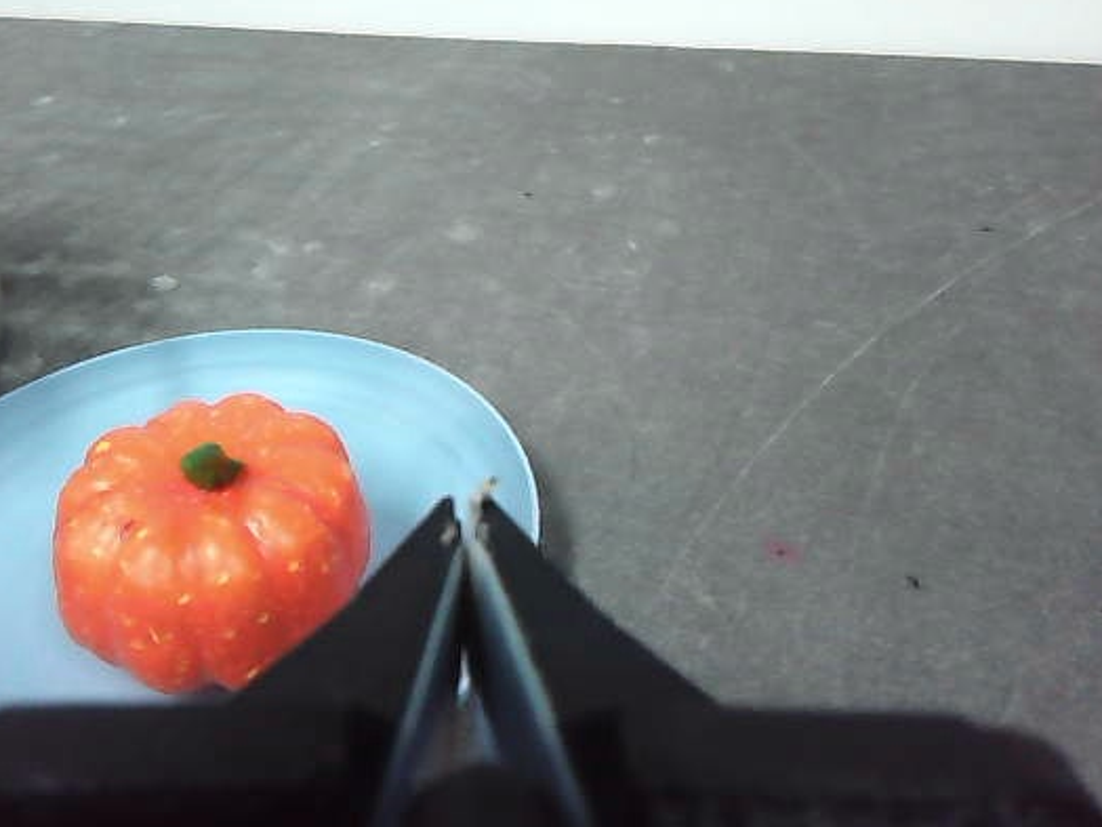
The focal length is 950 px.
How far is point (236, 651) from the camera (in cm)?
22.2
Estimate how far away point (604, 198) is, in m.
0.503
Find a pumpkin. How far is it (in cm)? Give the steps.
Location: (209, 537)
Opposite edges: (52, 564), (367, 523)
Span in pixels = √((367 - 52)² + (564 - 523)²) = 318 px
Physical span ≈ 7.7 cm
Depth = focal length · physical span / span in pixels = 950 · 7.7 / 318 = 23.0 cm
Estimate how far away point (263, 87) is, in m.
0.675
